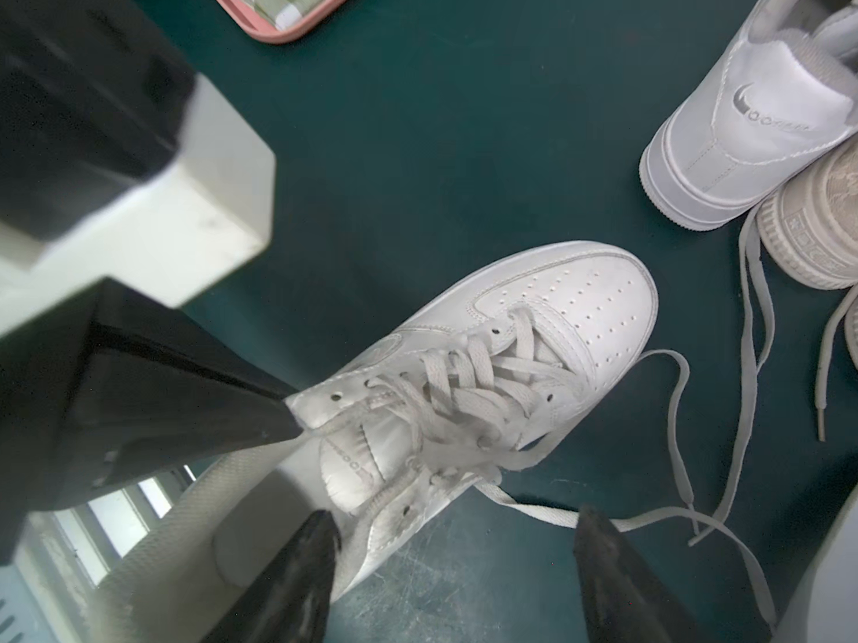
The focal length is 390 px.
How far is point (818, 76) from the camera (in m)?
0.162
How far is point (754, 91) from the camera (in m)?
0.179
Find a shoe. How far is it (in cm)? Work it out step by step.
Pixel: (814, 68)
Edges: (751, 12), (851, 134)
Size in pixels = √((851 − 751)² + (134 − 12)²) = 158 px
Real size ≈ 7.3 cm
Depth = focal length × real size / size in pixels = 390 × 7.3 / 158 = 18.0 cm
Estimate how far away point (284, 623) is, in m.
0.064
